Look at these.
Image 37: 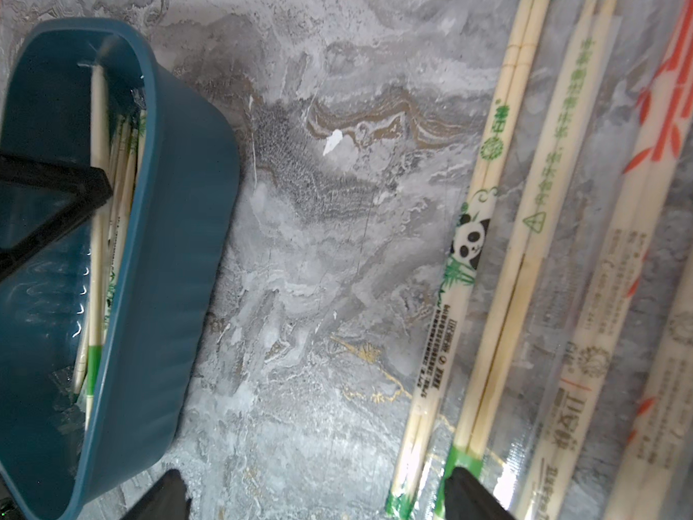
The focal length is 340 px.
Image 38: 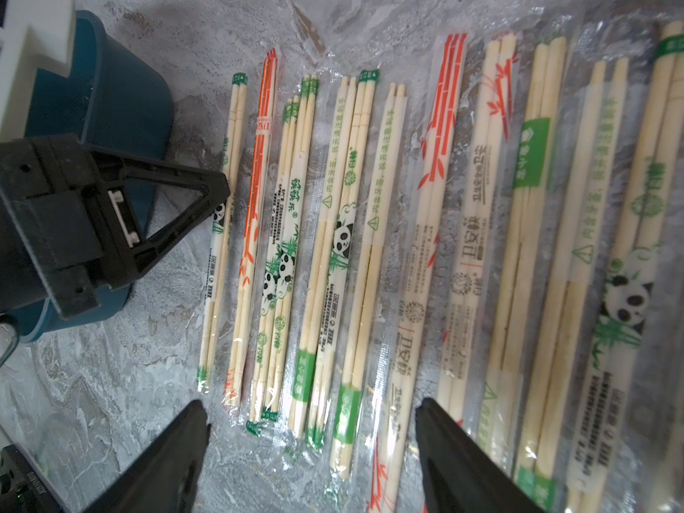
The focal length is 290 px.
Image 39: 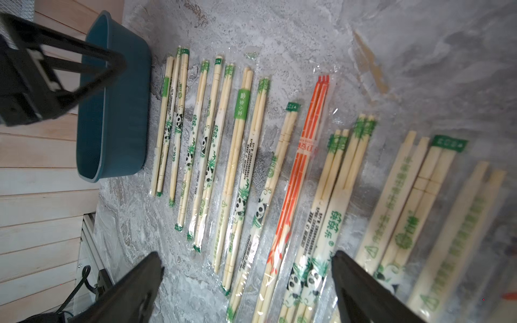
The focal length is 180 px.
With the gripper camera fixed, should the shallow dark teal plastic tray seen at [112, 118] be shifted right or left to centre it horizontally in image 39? Right
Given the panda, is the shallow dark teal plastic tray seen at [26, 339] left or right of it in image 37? Left
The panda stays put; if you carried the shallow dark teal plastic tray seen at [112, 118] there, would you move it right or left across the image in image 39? Right
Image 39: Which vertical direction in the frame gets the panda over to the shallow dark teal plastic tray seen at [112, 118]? Up
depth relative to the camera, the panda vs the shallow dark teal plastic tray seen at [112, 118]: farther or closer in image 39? Closer
